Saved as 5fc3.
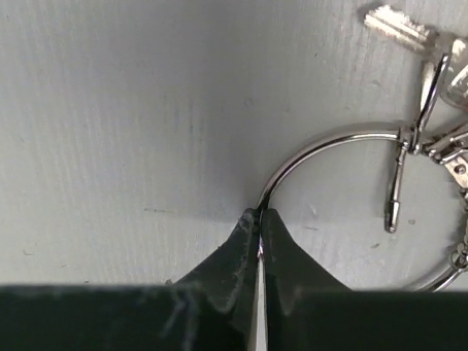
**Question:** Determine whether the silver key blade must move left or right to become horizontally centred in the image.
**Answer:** Left.

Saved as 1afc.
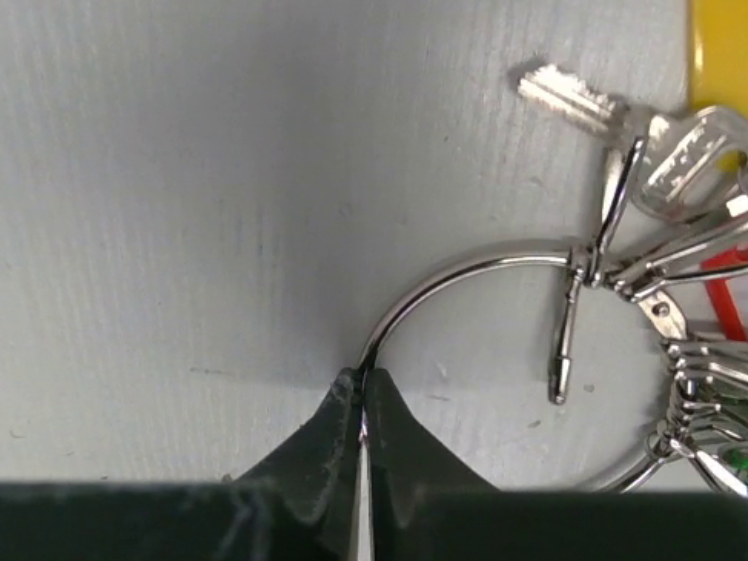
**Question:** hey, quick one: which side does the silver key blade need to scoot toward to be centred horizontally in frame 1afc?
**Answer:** Left.

